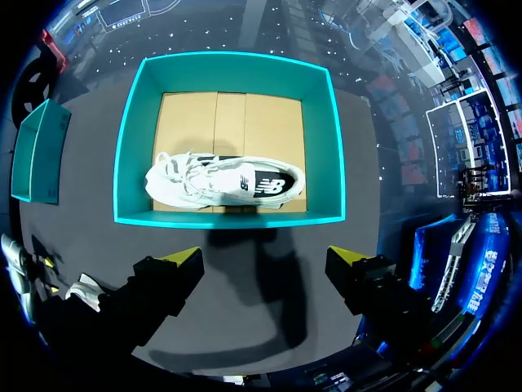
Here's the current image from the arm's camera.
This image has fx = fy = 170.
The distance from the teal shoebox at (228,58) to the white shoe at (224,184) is 9.2 in.
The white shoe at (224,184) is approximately 3.0 in in width.
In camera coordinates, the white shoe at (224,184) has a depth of 10.5 in.
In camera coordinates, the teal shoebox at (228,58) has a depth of 9.8 in.
